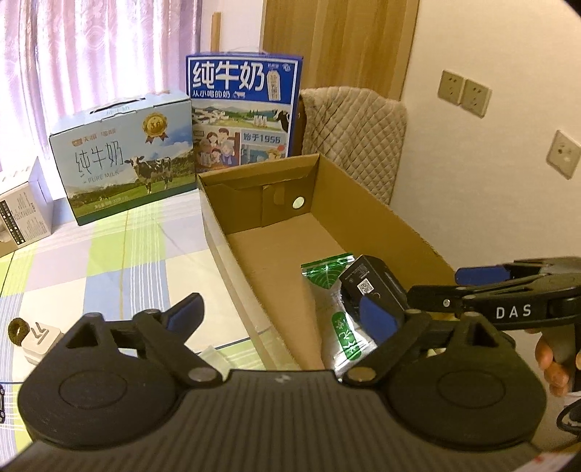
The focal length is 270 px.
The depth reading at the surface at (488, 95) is 0.498 m.
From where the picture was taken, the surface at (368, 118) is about 0.709 m away.
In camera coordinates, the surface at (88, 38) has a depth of 0.772 m.
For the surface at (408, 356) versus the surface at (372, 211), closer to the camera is the surface at (408, 356).
